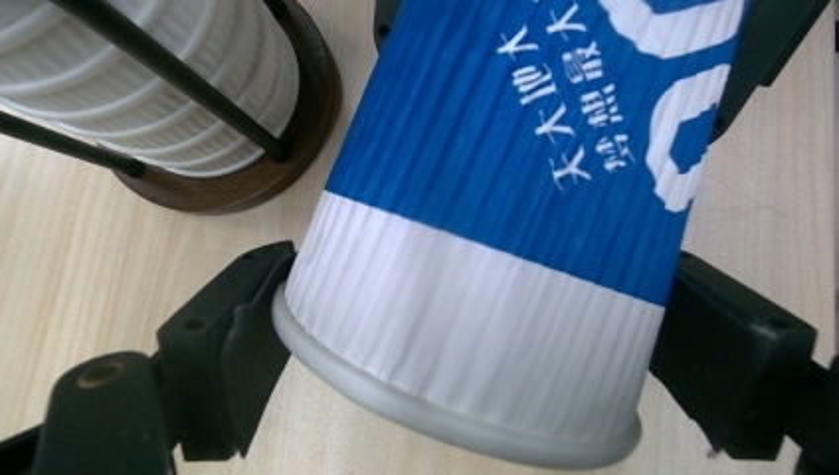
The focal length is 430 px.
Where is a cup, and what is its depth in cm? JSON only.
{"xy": [513, 246], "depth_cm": 5.1}
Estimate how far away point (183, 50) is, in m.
0.11
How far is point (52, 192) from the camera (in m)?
0.19
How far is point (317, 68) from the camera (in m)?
0.18
